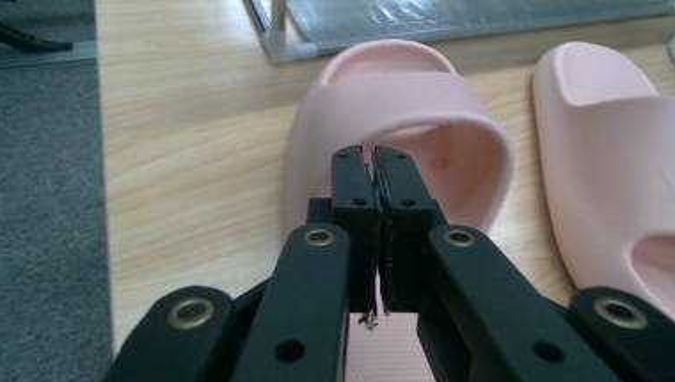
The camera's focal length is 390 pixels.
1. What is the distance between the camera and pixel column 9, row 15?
119.6 cm
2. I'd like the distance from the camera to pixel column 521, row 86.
30.7 cm
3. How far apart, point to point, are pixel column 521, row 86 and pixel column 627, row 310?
29.1 cm
